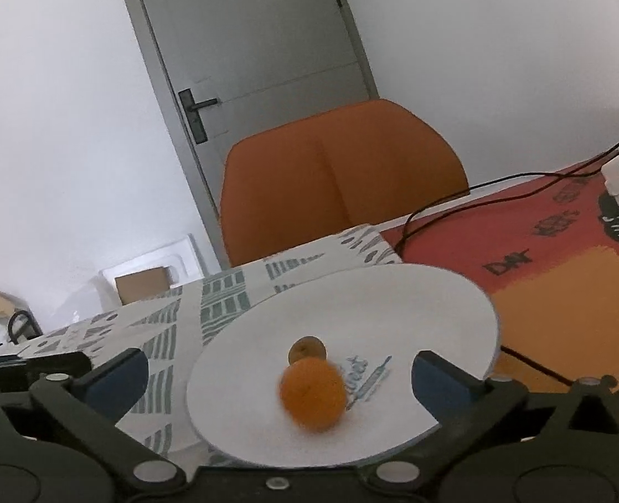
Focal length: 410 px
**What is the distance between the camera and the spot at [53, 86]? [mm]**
about 1448 mm

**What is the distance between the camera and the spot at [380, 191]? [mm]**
about 805 mm

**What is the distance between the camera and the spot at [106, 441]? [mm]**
about 60 mm

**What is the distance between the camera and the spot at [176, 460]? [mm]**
about 238 mm

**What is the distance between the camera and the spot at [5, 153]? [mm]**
about 1481 mm

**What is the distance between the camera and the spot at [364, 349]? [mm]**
about 296 mm

